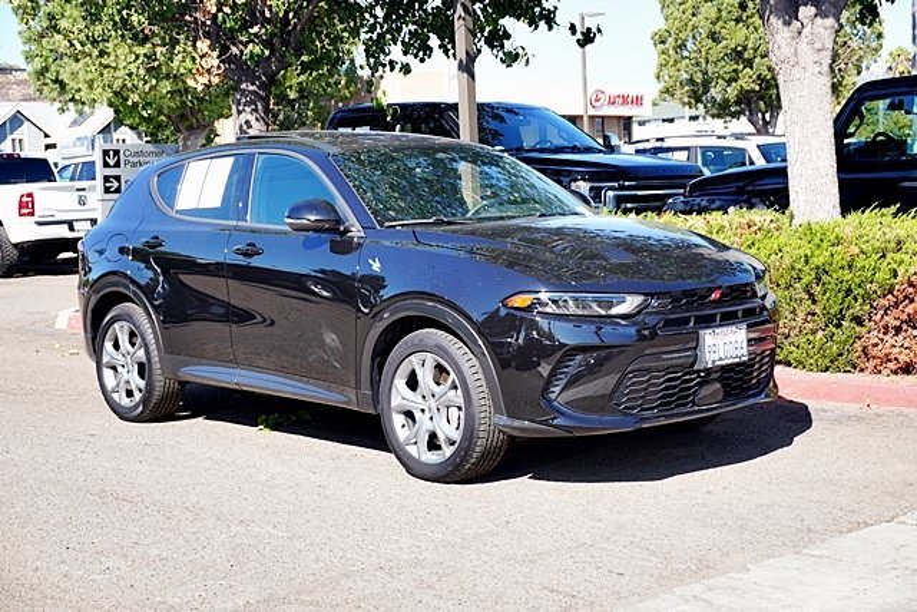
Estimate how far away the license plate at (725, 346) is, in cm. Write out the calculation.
Edges: (698, 346), (747, 346)
Actual size ≈ 21.4 cm
Apparent size = 747 - 698 = 49 px
Focal length ≈ 1400 px
Depth = focal length × actual size / apparent size = 1400 × 21.4 / 49 = 611.4 cm
